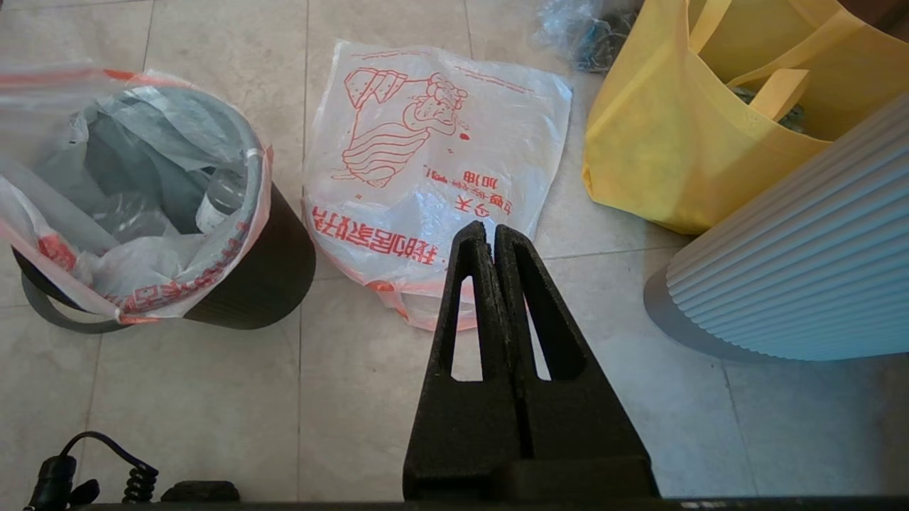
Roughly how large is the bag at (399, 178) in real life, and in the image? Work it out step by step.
True size ~ 35.5 cm
Edges: (307, 155), (539, 213)
Apparent size = sqrt((539 - 307)**2 + (213 - 155)**2) = 239 px
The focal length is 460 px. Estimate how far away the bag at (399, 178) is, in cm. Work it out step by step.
Distance from the camera = focal length * true size / apparent size = 460 * 35.5 / 239 = 68.3 cm
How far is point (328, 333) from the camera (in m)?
0.645
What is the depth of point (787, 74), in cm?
41.0
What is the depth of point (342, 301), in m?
0.657
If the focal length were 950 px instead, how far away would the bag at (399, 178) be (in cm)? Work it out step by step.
Distance from the camera = focal length * true size / apparent size = 950 * 35.5 / 239 = 141.1 cm
